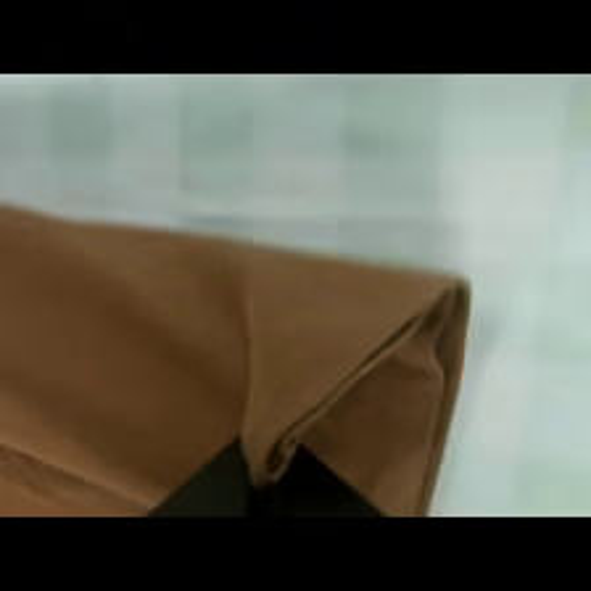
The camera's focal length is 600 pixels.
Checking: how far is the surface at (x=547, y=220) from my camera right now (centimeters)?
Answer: It's 21.0 cm away.
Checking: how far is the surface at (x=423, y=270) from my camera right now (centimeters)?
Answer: It's 23.6 cm away.
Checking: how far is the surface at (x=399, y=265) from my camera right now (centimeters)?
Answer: It's 23.9 cm away.
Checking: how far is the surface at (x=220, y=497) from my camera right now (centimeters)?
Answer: It's 14.0 cm away.
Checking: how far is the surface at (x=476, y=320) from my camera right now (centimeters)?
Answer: It's 23.0 cm away.
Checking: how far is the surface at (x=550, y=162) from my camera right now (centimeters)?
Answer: It's 20.4 cm away.
